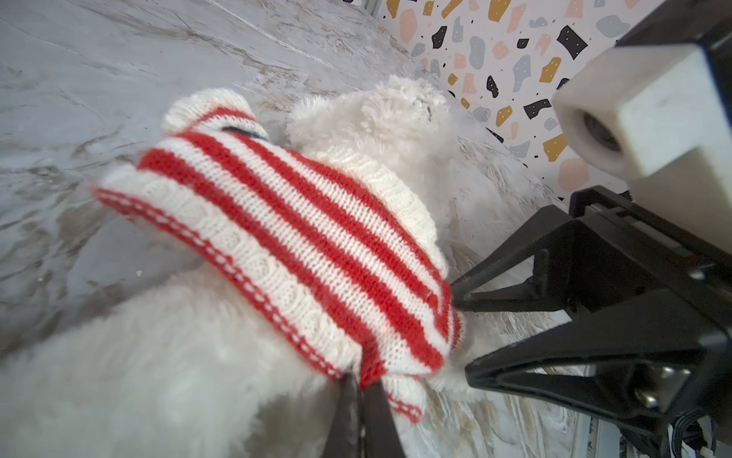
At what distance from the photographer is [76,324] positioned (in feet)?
0.39

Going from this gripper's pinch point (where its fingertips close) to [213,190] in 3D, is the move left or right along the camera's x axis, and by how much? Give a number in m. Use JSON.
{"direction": "left", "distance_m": 0.045}

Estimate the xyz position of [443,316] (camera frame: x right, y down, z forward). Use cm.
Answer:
(3.7, 3.1, 11.4)

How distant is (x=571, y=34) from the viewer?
46.7cm

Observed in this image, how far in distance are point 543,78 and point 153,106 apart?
2.099ft

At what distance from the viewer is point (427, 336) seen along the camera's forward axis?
10.2 centimetres

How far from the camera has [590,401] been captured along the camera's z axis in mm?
117

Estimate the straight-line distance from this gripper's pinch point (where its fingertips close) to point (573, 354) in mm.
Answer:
84

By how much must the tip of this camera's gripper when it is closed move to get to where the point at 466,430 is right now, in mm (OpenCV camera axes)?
(71, 67, 78)

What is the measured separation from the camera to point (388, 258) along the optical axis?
0.328 feet

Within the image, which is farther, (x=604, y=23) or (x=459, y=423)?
(x=604, y=23)

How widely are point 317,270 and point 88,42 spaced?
0.947 ft

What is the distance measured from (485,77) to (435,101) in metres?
0.54

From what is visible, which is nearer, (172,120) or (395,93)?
(172,120)

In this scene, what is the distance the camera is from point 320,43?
0.40 meters

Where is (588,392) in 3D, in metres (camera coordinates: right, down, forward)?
(0.107, 0.066, 0.120)

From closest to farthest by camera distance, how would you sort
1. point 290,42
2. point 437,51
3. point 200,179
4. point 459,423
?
point 200,179
point 459,423
point 290,42
point 437,51

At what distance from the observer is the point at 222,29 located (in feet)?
0.99

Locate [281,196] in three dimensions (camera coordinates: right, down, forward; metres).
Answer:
(-0.027, -0.014, 0.088)

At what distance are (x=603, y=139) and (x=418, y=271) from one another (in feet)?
0.28

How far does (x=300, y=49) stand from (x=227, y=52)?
11.5cm

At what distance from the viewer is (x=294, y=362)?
0.264ft

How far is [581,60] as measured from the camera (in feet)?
1.54

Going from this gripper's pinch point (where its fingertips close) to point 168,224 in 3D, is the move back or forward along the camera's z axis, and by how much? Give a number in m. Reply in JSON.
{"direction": "back", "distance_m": 0.019}

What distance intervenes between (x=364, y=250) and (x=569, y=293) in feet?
0.47

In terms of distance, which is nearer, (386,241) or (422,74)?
(386,241)

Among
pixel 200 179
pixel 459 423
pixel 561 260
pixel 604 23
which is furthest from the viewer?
pixel 604 23
